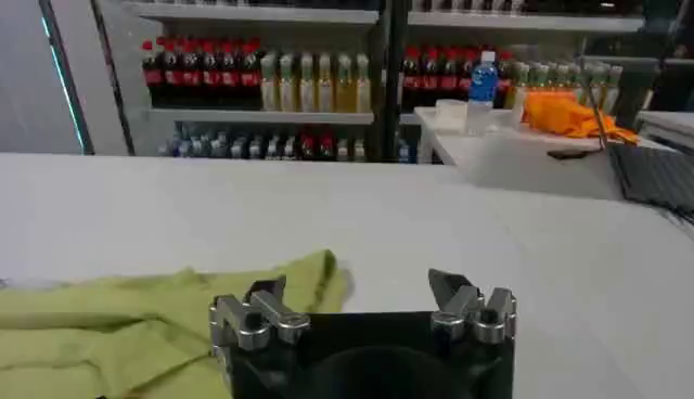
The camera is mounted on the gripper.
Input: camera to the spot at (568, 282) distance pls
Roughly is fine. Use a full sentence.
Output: In this image, the depth of the spot at (568, 282) is roughly 40 cm.
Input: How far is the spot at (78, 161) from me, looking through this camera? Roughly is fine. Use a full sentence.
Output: Measured from the camera, the spot at (78, 161) is 70 cm away.
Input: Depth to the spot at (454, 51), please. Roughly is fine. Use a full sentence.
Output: In camera coordinates, the spot at (454, 51) has a depth of 137 cm.
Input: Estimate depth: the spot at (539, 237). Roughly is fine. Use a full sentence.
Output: The spot at (539, 237) has a depth from the camera of 49 cm.
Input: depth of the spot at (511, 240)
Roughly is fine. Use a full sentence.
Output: The distance from the camera to the spot at (511, 240) is 48 cm.
